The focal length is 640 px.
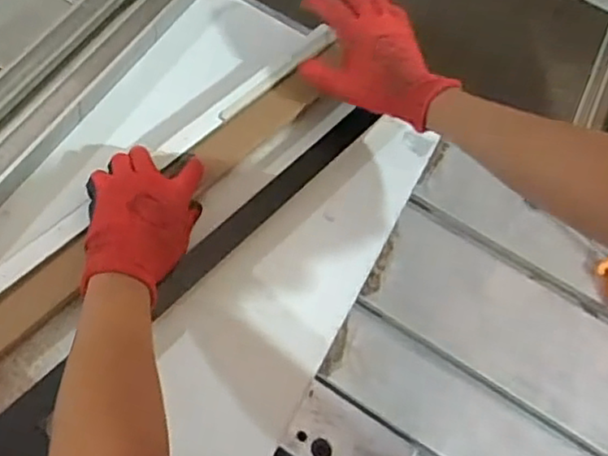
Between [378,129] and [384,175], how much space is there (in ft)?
0.18

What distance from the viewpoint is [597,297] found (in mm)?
772

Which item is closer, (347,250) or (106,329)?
(106,329)

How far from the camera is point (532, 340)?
28.38 inches

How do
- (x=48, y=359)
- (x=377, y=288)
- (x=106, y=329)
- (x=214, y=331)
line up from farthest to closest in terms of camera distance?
(x=377, y=288) > (x=214, y=331) > (x=48, y=359) > (x=106, y=329)

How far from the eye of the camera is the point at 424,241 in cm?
73.8

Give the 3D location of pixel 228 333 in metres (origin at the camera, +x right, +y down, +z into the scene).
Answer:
(-0.074, 0.100, 0.622)

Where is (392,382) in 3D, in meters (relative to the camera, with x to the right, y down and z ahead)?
(0.077, 0.145, 0.664)

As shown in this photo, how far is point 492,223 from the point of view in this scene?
0.79 meters

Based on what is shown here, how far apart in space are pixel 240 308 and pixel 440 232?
25.1cm

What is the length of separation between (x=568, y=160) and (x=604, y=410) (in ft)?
0.91

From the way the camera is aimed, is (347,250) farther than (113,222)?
Yes

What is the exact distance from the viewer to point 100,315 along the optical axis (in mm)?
460

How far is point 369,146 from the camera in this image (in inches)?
29.72

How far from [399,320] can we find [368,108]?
21.7cm

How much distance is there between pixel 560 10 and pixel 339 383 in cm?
66.1

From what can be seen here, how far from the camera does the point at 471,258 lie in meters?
0.75

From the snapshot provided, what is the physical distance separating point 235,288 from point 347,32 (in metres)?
0.29

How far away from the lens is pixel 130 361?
43.8 centimetres

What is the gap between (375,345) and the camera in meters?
0.68

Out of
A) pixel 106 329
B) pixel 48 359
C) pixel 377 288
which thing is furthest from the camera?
pixel 377 288

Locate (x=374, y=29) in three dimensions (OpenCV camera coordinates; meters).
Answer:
(0.070, -0.207, 0.683)
